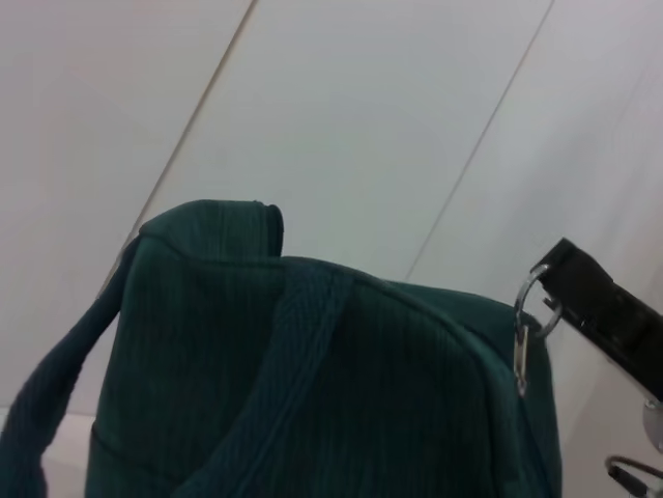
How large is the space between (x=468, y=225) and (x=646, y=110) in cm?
46.8

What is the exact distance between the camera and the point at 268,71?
0.477m

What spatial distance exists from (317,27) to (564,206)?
23.18 inches

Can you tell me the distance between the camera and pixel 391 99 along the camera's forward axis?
58.4 centimetres

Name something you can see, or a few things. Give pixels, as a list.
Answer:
- bag [310,385]

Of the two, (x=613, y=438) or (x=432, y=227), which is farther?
(x=613, y=438)

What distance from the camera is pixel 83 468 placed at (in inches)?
16.28

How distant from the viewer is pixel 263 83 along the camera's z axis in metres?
0.477

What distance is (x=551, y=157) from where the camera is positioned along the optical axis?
857mm

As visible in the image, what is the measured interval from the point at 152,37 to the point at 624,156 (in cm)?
86.3

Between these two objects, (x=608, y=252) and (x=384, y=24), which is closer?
(x=384, y=24)

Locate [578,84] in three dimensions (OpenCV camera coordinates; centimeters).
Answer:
(33.1, -21.9, 83.3)

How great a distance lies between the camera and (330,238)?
60.0cm

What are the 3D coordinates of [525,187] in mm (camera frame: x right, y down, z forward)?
(265, -85, 839)

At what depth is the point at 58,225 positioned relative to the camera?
410mm

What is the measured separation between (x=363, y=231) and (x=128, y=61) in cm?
29.9

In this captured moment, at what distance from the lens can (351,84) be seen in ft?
1.777

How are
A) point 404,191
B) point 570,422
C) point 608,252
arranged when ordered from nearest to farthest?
1. point 404,191
2. point 608,252
3. point 570,422
